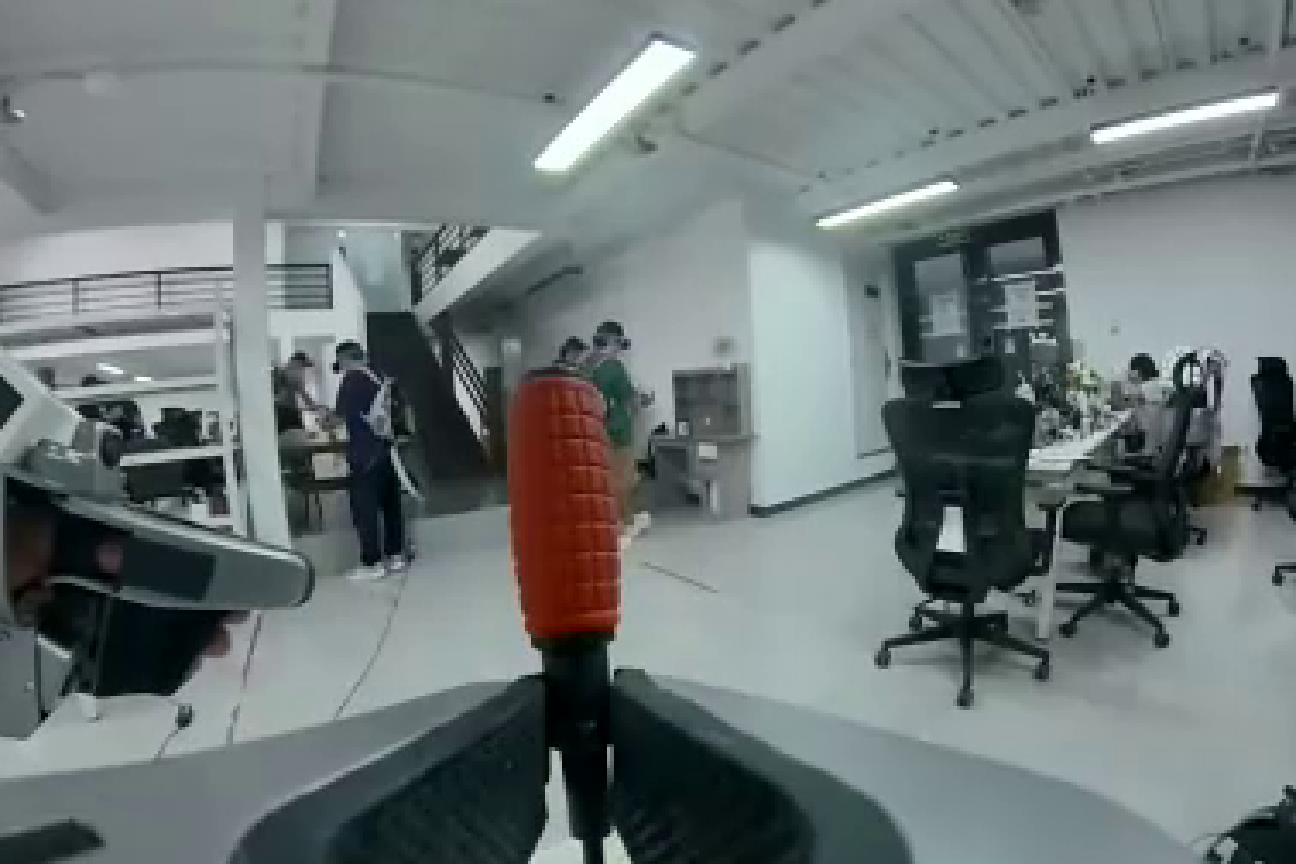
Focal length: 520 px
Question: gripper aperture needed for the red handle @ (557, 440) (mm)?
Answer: 22

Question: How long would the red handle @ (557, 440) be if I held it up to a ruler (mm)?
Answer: 59

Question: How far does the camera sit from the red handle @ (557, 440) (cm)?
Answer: 11.5

